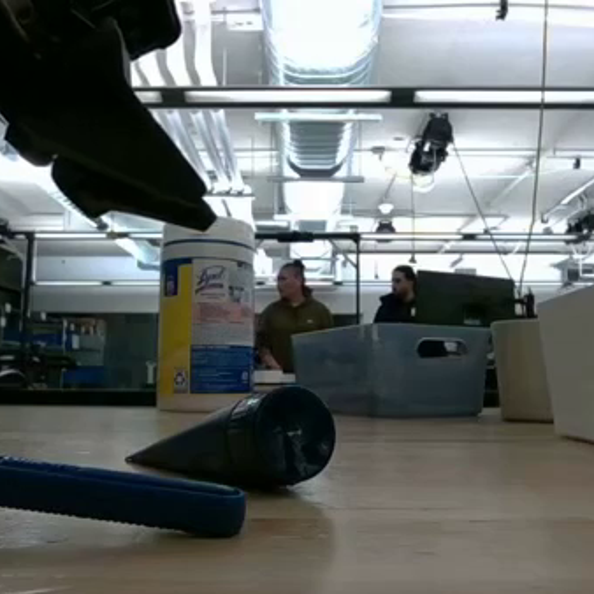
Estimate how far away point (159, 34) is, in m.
0.32
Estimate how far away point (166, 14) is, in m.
0.31
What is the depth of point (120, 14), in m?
0.29
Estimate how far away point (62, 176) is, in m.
0.33
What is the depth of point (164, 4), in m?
0.30
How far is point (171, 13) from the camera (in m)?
0.31
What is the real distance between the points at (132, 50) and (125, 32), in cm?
1.3
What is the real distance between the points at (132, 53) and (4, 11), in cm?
11.4
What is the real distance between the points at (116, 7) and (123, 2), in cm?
0.4
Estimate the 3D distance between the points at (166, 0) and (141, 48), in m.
0.04
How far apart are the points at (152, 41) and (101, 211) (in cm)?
10.4
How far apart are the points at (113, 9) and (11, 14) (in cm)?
7.9
